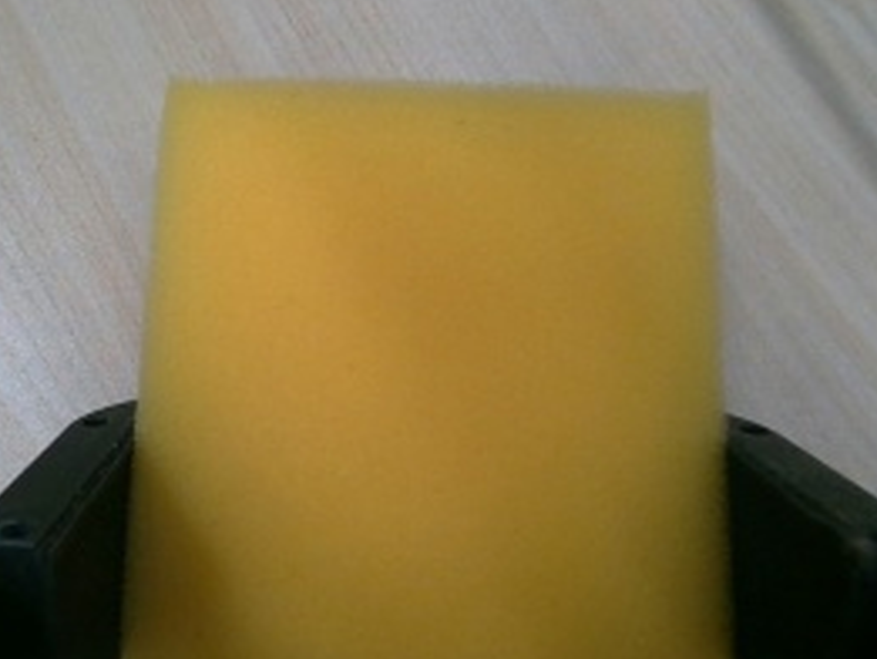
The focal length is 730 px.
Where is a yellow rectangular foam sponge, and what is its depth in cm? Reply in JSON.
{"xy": [425, 583], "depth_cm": 8.0}
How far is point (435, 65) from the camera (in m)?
0.12
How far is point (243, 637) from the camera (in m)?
0.08
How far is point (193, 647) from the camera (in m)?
0.08
